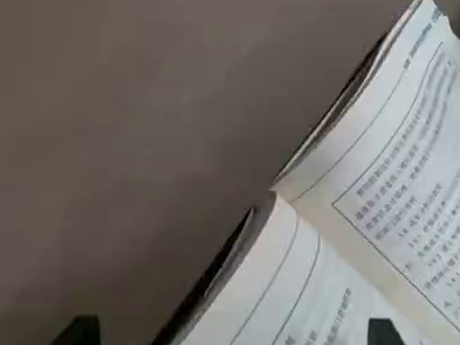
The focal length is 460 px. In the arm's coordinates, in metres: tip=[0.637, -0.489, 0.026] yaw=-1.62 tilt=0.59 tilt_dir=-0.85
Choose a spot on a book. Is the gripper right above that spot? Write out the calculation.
Book: at (413, 213)
Going straight down, the gripper lands at: (236, 325)
Error right in the picture: about 0.082 m
Error up in the picture: about 0.045 m
Picture right, in the arm's axes = (cos(yaw), sin(yaw)) = (cos(-1.62), sin(-1.62)) = (-0.049, -0.999)
Picture up, in the arm's axes = (-sin(yaw), cos(yaw)) = (0.999, -0.049)
Move = error right * picture right + error up * picture up = 0.082 * (-0.049, -0.999) + 0.045 * (0.999, -0.049) = (0.041, -0.084) m
Goal = tip + move = (0.637, -0.489) + (0.041, -0.084) = (0.678, -0.573) m
Distance to move = sqrt(0.041^2 + (-0.084)^2) = 0.093 m
Lined up (within 0.02 m)? 0.093 >= 0.02, so no
